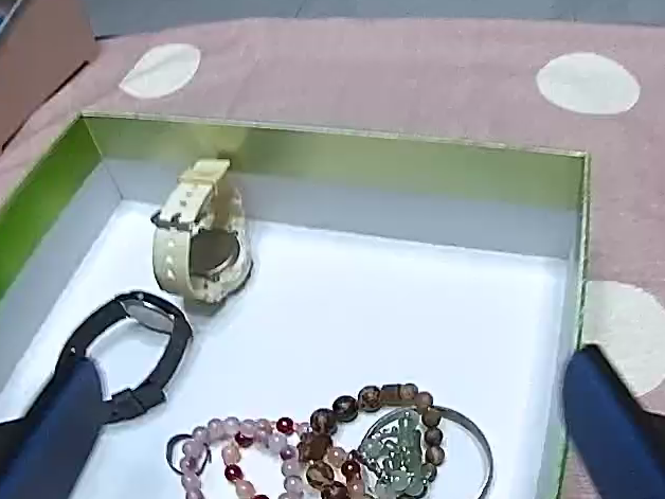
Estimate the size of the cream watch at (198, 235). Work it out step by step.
Actual size ≈ 6.9 cm
Edge pixels: (188, 167), (208, 304)
Apparent size = √((208 - 188)² + (304 - 167)²) = 138 px
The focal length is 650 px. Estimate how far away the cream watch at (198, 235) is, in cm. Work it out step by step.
Depth = focal length × actual size / apparent size = 650 × 6.9 / 138 = 32.5 cm
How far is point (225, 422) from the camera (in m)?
0.27
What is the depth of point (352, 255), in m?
0.34
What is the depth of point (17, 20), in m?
0.46
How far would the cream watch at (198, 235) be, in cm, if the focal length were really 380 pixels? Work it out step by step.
Depth = focal length × actual size / apparent size = 380 × 6.9 / 138 = 19.0 cm
